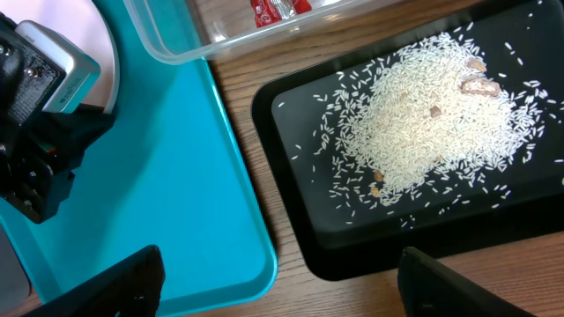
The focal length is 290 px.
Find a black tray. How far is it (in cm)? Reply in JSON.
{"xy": [353, 250], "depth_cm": 28.8}
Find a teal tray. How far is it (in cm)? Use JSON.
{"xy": [163, 194], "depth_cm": 30.7}
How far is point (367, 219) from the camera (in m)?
0.28
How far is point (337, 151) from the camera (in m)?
0.27
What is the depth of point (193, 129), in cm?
28.7
